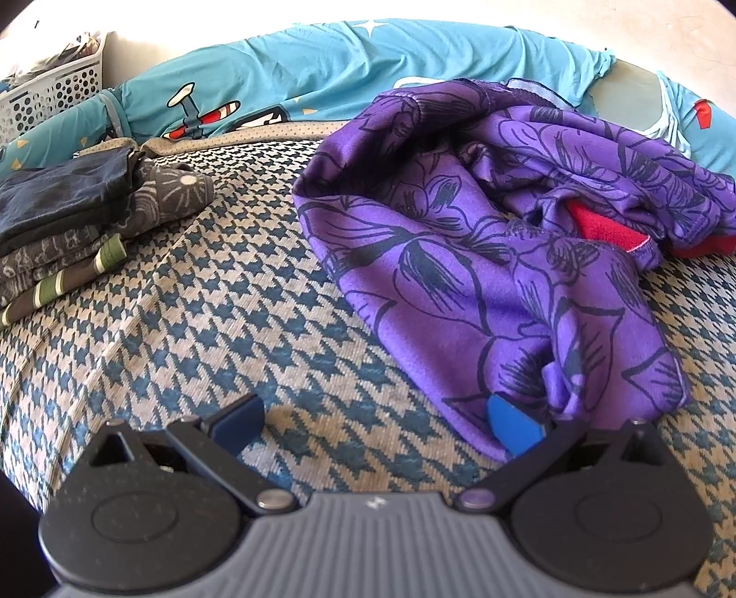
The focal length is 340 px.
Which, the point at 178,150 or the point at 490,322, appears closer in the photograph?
the point at 490,322

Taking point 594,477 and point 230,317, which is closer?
point 594,477

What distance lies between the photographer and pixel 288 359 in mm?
172

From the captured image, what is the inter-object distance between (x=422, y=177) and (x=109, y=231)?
27.5 centimetres

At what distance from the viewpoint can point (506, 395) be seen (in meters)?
0.129

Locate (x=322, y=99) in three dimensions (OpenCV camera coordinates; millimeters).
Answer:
(-73, -300, 398)

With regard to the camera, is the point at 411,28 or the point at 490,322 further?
the point at 411,28

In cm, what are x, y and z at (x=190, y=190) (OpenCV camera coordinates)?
(-16.8, -11.5, 26.3)

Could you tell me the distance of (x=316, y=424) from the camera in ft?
0.475

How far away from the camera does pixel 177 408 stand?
0.486 ft

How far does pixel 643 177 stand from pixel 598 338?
139 mm

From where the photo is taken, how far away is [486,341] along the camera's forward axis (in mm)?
169

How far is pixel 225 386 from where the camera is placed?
0.160 metres

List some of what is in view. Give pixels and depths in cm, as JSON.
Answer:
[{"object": "houndstooth cover", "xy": [230, 322], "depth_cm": 18.9}, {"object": "purple floral garment", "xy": [483, 257], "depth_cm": 18.2}]

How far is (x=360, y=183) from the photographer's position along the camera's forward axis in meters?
0.242

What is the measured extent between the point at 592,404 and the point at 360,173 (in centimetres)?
21.0

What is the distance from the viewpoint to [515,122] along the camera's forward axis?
0.696 ft

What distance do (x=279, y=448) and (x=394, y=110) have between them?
220mm
